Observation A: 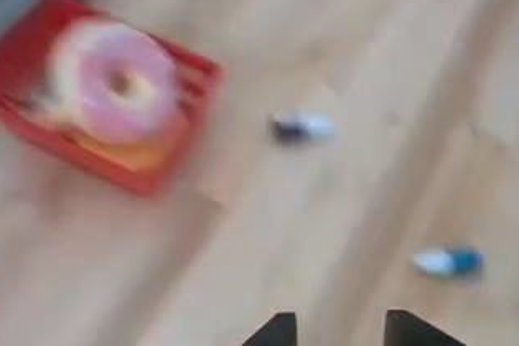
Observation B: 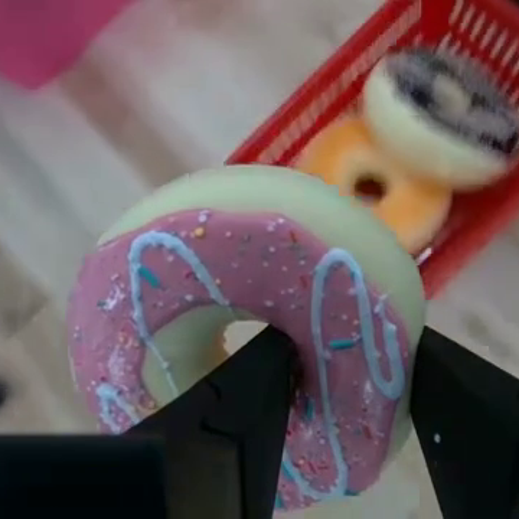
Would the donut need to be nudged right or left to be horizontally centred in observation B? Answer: Left
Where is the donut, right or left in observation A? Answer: Left
